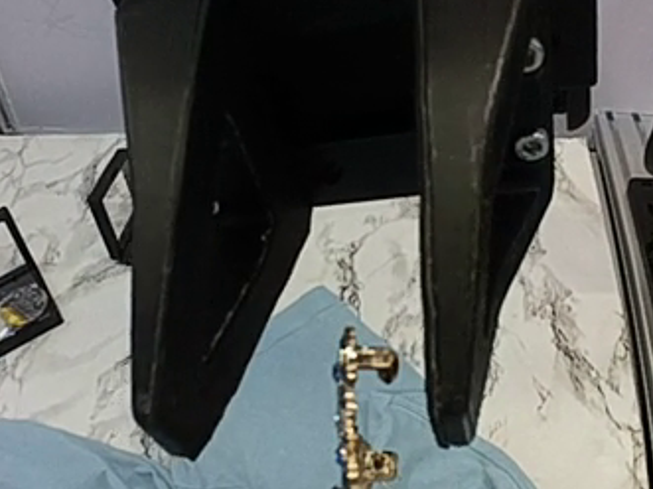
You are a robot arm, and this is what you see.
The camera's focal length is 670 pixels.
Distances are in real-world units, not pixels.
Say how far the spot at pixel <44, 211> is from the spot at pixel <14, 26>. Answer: 26.1 centimeters
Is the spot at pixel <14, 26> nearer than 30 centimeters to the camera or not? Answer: no
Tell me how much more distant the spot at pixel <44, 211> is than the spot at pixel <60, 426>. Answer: 17.6 centimeters
